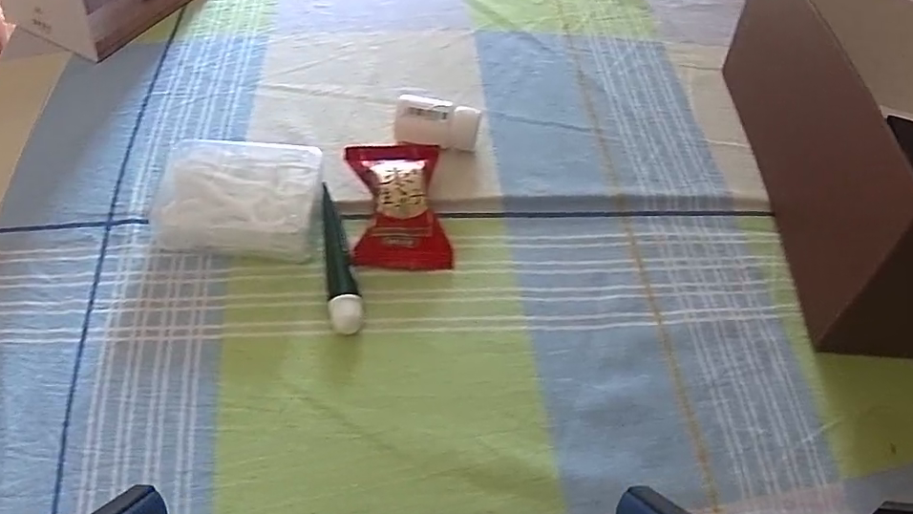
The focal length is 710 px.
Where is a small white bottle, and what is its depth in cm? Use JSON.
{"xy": [437, 121], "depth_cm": 38.1}
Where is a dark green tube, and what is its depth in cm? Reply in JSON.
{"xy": [340, 258], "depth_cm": 33.8}
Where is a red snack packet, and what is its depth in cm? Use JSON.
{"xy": [402, 207], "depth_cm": 34.6}
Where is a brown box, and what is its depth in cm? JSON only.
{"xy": [837, 162], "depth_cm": 30.6}
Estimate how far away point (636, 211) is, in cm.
38.3
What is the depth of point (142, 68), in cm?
44.0
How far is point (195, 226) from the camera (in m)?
0.34
